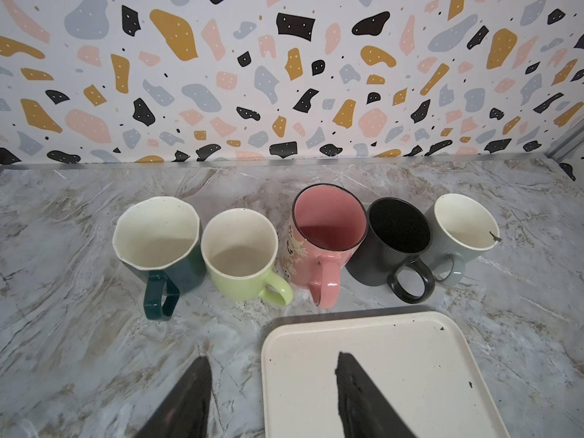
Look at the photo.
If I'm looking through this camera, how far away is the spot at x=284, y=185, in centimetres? Approximately 45.4 cm
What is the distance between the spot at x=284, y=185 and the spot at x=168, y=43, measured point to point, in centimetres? Approximately 25.6 cm
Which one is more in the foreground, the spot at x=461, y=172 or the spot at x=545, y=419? The spot at x=545, y=419
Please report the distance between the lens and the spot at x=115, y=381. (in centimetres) Approximately 25.8 cm
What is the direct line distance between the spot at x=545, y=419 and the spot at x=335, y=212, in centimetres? Approximately 34.3 cm
